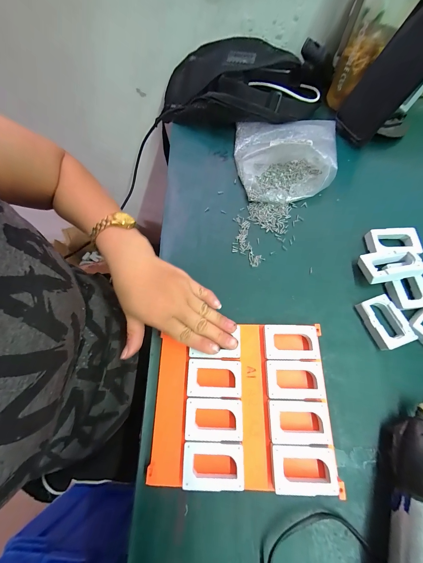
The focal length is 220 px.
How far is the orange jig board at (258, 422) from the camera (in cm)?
25.1
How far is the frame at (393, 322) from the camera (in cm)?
27.6
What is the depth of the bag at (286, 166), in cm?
35.3
